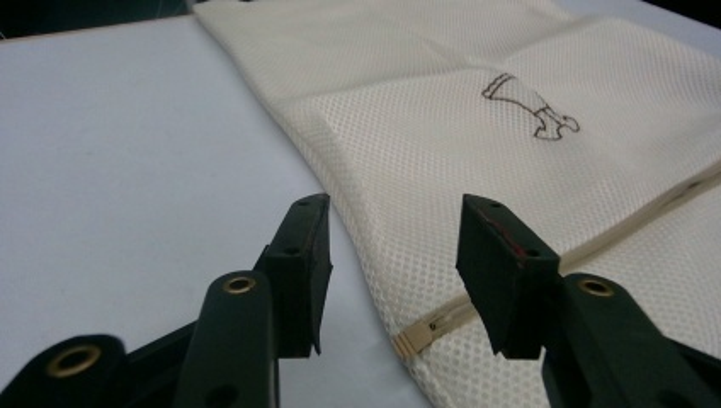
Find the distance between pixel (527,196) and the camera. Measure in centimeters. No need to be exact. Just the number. 24
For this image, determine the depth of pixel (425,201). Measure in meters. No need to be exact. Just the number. 0.23
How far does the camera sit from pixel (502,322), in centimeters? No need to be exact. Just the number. 8
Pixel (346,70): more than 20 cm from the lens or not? Yes
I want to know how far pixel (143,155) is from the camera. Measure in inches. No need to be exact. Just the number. 9
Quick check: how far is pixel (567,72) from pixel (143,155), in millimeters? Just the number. 364
